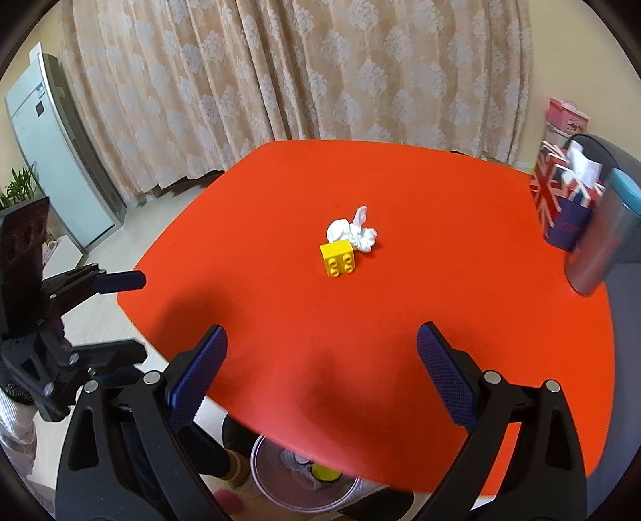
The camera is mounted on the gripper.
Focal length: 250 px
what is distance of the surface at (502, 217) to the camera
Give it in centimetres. around 28.2 centimetres
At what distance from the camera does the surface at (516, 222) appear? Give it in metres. around 0.271 metres
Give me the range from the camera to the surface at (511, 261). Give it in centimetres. around 23.5 centimetres
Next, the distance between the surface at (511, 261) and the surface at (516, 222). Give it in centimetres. around 8.4 centimetres
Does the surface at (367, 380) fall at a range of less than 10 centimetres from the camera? no
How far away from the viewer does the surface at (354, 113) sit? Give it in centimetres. around 101.1 centimetres
